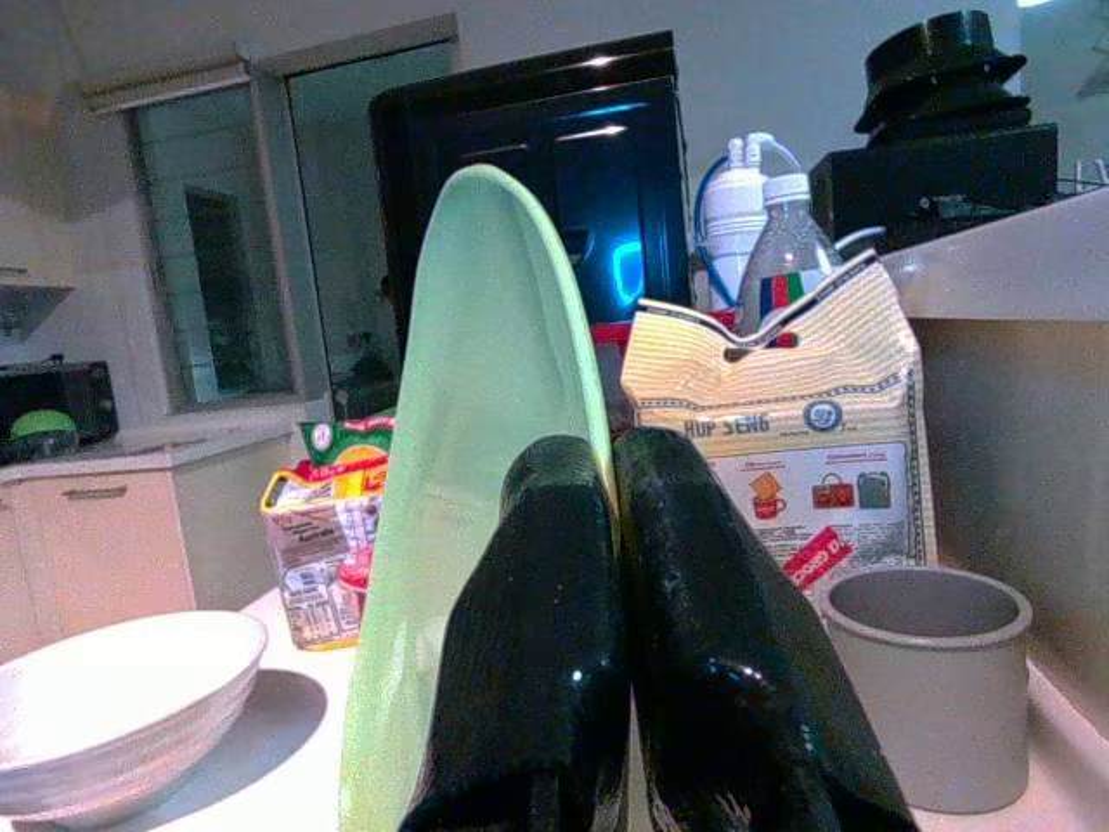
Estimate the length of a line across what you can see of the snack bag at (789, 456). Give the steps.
Actual size ~ 15.2 cm
Edge pixels: (762, 327), (816, 583)
Apparent size = sqrt((816 - 762)**2 + (583 - 327)**2) = 262 px
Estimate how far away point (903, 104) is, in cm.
88.4
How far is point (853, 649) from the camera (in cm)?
30.5
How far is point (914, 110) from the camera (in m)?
0.870
